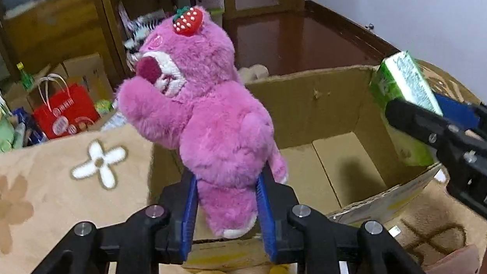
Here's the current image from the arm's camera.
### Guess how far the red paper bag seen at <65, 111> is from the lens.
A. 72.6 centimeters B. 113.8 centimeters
A

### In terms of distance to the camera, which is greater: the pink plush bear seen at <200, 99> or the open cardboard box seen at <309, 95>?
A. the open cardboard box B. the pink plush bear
A

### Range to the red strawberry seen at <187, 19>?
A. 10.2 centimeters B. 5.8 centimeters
A

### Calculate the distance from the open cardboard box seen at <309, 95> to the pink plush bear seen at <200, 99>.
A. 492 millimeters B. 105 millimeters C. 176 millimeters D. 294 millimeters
C

